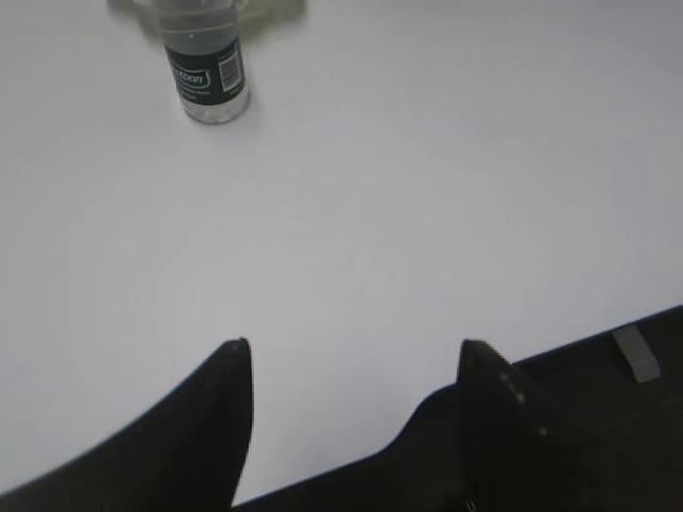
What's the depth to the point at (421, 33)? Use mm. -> 532 millimeters
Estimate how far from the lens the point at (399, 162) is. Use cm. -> 45.0 centimeters
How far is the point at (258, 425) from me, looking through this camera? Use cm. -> 33.7 centimeters
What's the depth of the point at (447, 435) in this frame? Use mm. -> 342 millimeters
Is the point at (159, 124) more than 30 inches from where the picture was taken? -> No
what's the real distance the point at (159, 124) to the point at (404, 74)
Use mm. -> 230 millimeters
